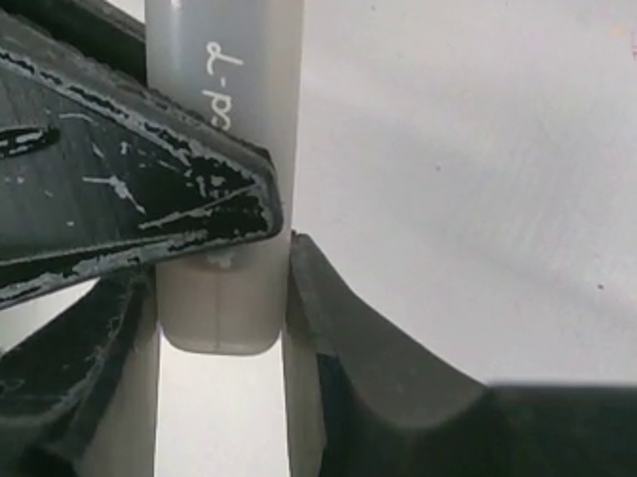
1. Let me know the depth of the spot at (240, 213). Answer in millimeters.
110 mm
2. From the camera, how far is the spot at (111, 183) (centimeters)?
10.6 cm
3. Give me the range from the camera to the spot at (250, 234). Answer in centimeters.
11.3 cm
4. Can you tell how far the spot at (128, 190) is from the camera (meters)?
0.107 m
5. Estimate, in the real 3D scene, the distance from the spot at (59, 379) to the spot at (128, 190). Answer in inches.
1.5 in
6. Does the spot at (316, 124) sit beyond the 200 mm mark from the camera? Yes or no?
Yes
